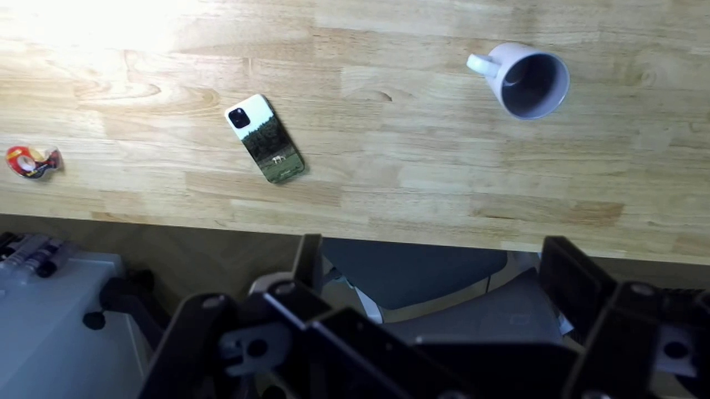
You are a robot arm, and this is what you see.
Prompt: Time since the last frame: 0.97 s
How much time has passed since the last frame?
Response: 0.97 seconds have passed since the last frame.

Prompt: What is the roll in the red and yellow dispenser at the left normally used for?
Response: It is normally used for sticking things together.

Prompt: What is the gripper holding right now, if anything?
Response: Nothing.

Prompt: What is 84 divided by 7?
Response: 84 divided by 7 is 12.

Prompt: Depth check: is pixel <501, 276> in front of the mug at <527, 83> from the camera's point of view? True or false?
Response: False

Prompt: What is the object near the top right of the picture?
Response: It is a light-coloured mug.

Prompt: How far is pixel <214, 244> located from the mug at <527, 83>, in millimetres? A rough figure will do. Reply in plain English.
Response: The distance of pixel <214, 244> from the mug at <527, 83> is about 1400 millimetres.

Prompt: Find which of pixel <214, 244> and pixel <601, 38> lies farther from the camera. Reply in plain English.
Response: Between pixel <601, 38> and pixel <214, 244>, the one that lies farther from the camera is pixel <214, 244>.

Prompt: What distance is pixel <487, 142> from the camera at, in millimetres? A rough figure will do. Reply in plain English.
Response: Pixel <487, 142> appears at a camera distance of 679 millimetres.

